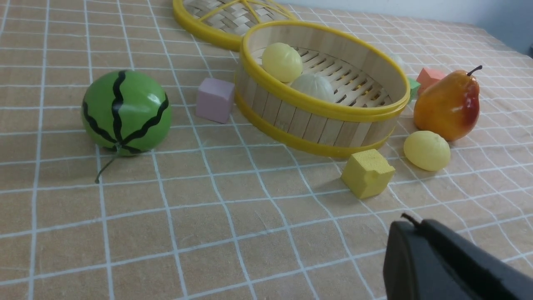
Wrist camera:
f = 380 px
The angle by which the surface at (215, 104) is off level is 89 deg.
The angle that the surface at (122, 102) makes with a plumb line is 48 deg.
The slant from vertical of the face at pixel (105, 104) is 42 deg.
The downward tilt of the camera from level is 38 deg.
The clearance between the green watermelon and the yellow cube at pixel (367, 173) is 18.2 cm.
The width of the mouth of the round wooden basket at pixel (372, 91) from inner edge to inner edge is 21.0 cm.
